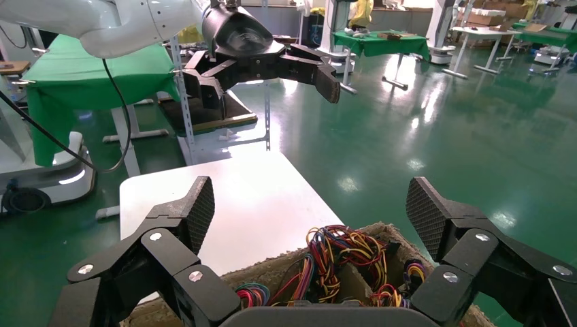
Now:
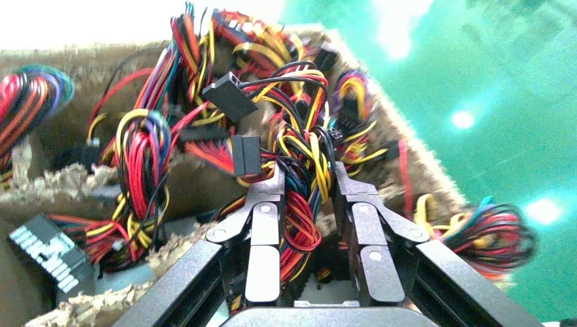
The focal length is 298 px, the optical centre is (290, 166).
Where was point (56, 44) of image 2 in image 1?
[252, 264]
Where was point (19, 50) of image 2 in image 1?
[237, 272]
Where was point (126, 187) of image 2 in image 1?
out of view
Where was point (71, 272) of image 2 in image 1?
out of view
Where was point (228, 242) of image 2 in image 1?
on the gripper
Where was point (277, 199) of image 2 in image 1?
out of view
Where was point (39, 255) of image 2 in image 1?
out of view
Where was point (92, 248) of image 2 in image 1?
out of view
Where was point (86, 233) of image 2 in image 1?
out of view
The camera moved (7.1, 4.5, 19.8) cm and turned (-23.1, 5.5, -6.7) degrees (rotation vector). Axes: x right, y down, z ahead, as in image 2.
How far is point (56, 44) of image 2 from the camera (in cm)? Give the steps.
Same point in image 1: (252, 264)
Lens distortion: small
Corrected for the turn = (252, 264) rotated by (23.1, -5.5, 6.7) degrees = (221, 135)
Disparity in x = 221 - 56 = 165 px
Pixels from centre = 221 - 290 = -69 px
Depth = (focal length * move right - pixels from centre * move ahead) / disparity = (298 * 7.1 - (-69) * 19.8) / 165 = (2115.8 - (-1366.2)) / 165 = 3482 / 165 = 21.1 cm
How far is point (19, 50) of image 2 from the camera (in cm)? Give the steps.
Same point in image 1: (237, 272)
Lens distortion: small
Corrected for the turn = (237, 272) rotated by (23.1, -5.5, 6.7) degrees = (205, 141)
Disparity in x = 205 - 19 = 186 px
Pixels from centre = 205 - 290 = -85 px
Depth = (focal length * move right - pixels from centre * move ahead) / disparity = (298 * 7.1 - (-85) * 19.8) / 186 = (2115.8 - (-1683)) / 186 = 3798.8 / 186 = 20.4 cm
